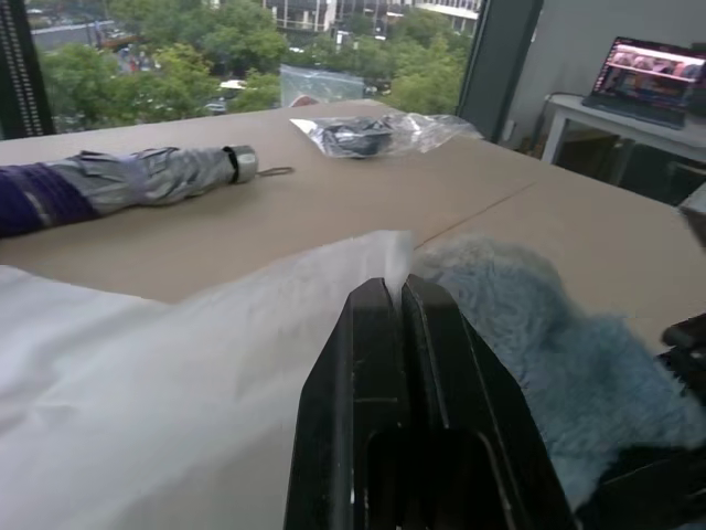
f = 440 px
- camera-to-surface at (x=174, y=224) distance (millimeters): 369
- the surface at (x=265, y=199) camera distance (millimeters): 426
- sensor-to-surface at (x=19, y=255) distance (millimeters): 305
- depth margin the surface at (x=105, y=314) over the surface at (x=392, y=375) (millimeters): 181
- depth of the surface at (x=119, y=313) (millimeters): 243
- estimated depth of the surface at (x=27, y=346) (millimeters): 217
